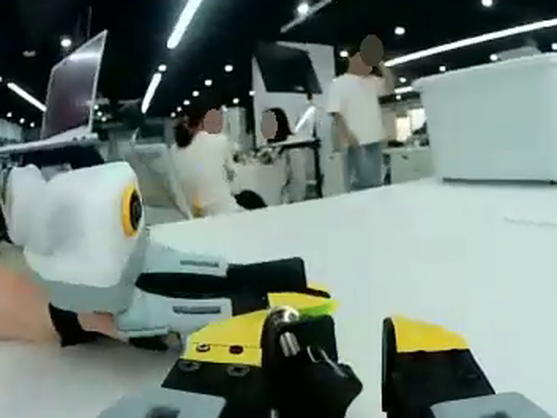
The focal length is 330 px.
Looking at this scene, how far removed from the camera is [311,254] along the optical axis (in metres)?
0.38

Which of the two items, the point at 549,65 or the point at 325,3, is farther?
the point at 325,3

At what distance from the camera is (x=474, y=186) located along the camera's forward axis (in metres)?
0.65

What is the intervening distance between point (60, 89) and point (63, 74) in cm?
4.0

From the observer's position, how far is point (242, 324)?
0.10 metres

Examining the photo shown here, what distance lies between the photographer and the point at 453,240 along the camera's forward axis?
343mm

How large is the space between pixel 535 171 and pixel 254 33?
4.74 m

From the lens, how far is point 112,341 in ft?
0.67

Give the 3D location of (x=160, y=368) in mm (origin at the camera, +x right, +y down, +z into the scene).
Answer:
(-74, 98, 177)

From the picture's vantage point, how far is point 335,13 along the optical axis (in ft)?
12.96

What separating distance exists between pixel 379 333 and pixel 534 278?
0.456 ft

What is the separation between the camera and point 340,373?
99 millimetres

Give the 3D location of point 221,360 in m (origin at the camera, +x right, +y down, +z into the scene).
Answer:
(-0.017, 0.043, 0.086)

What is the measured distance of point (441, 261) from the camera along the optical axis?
292mm

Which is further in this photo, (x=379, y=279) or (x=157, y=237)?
(x=157, y=237)

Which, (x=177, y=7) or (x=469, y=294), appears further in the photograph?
(x=177, y=7)

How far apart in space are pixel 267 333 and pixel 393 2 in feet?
15.13
